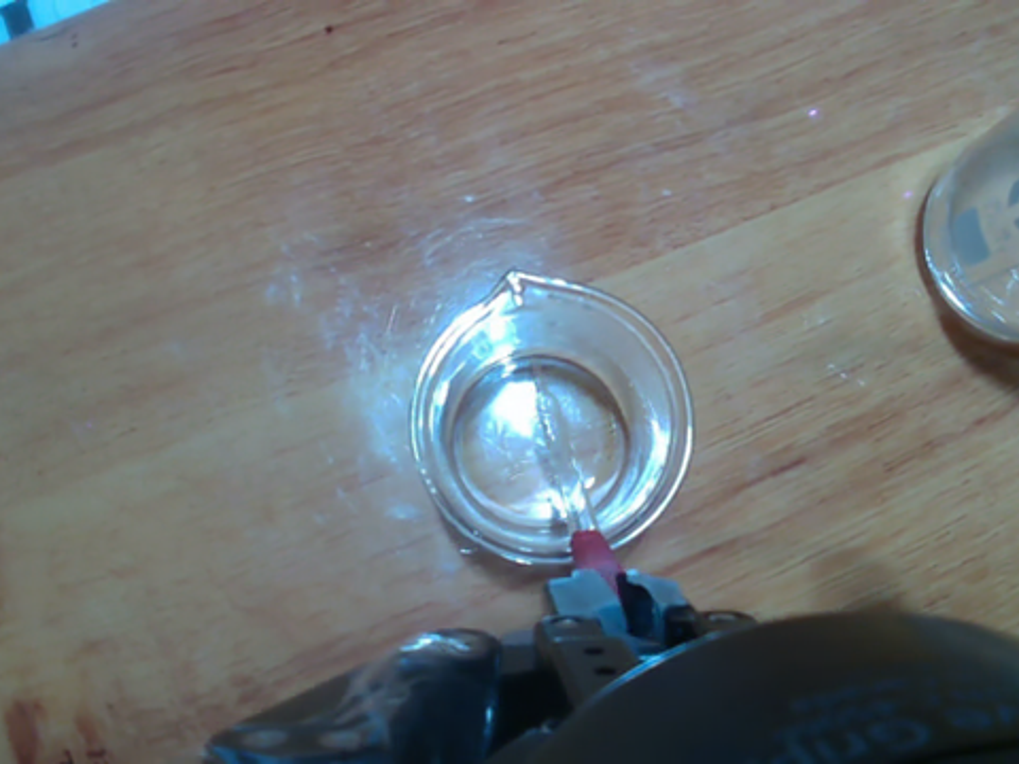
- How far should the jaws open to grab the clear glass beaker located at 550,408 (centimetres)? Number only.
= 9.8
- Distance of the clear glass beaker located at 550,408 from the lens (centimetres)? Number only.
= 33.1
